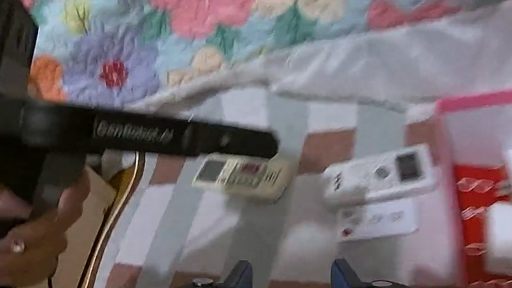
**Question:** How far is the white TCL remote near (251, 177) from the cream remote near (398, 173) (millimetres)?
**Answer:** 181 mm.

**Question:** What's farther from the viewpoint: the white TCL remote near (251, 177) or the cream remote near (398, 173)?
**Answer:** The white TCL remote.

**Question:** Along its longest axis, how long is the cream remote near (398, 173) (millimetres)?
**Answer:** 123 mm.

